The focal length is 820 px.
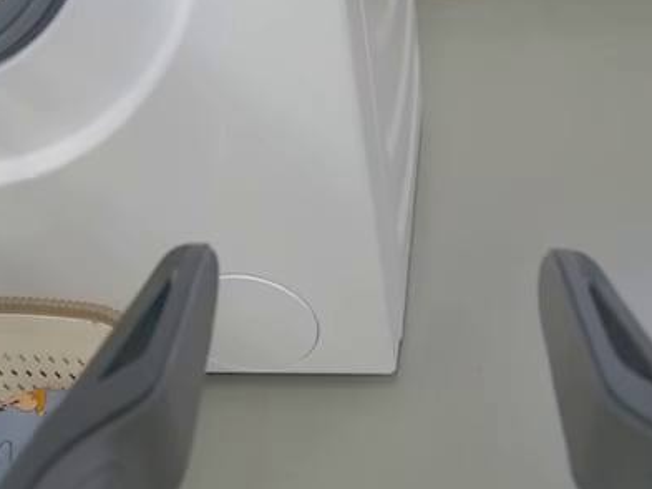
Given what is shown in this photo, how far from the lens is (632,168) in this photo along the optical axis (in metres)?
0.78

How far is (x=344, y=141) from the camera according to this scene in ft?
1.54

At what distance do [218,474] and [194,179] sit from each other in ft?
0.72

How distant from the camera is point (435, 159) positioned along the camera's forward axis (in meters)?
0.84

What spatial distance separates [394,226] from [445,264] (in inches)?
5.60

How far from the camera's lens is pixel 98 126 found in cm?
49.7

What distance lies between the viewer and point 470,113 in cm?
89.4

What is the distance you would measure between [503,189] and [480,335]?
187 millimetres

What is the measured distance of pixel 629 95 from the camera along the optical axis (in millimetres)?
880

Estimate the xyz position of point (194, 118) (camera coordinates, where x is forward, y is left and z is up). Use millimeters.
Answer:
(475, 77, 74)

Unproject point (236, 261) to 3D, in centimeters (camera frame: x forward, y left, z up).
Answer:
(54.9, 5.9, -1.0)

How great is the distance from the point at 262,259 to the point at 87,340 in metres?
0.13

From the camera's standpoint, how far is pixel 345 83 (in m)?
0.44

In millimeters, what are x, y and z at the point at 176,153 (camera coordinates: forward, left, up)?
(495, 90, 55)

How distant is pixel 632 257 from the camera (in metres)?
0.69

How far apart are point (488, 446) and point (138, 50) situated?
0.35 metres

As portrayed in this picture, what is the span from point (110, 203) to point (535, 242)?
37.7cm

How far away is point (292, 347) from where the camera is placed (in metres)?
0.60
